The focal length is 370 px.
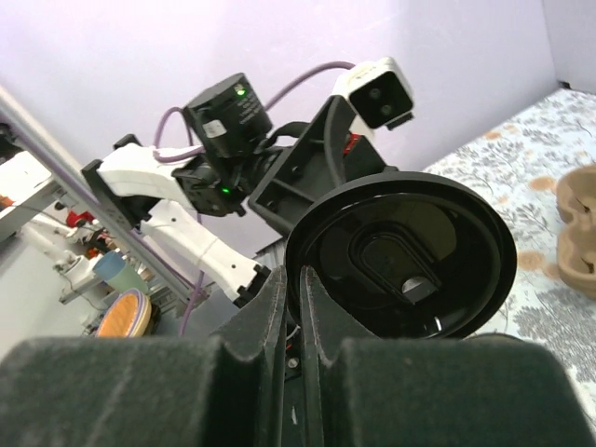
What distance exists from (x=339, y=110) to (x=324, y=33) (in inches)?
22.62

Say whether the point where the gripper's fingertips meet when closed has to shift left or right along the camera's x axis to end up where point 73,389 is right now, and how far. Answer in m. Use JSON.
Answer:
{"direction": "left", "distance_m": 0.018}

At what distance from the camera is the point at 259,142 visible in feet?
1.054

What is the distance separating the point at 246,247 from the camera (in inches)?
36.95

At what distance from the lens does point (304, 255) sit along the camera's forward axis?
14.0 centimetres

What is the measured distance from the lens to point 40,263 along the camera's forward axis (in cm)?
246.3

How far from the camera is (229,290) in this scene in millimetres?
587

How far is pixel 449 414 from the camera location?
1.16 inches

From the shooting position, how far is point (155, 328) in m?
0.927

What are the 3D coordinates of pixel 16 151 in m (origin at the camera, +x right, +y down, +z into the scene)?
(-0.580, -0.157, 0.743)

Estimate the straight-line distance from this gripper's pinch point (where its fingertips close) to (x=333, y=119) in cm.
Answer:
13.4

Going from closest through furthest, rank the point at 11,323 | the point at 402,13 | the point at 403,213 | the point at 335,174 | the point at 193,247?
the point at 403,213, the point at 335,174, the point at 193,247, the point at 402,13, the point at 11,323

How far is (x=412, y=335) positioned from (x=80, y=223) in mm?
1451

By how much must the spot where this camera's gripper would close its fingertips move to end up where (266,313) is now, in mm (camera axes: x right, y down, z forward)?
(-7, 3, -54)

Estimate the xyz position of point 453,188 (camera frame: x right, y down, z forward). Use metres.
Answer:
(0.053, -0.013, 0.124)

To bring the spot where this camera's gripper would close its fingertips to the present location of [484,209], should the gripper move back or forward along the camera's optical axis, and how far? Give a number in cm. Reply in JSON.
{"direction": "back", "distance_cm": 2.3}

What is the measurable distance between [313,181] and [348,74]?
0.375ft

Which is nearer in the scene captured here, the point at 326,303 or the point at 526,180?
the point at 326,303

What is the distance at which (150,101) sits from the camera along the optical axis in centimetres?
74.1

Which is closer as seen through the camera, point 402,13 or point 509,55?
point 402,13

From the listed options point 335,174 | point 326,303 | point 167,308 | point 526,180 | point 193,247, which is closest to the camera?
point 326,303

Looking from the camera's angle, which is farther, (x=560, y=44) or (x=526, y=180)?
(x=560, y=44)

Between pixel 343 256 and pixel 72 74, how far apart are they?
0.775m

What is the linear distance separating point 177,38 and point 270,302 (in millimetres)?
741

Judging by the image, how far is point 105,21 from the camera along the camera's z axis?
66.8 centimetres

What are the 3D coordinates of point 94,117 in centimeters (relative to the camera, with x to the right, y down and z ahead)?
(-41.6, -22.4, 74.0)

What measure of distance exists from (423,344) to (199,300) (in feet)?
3.103
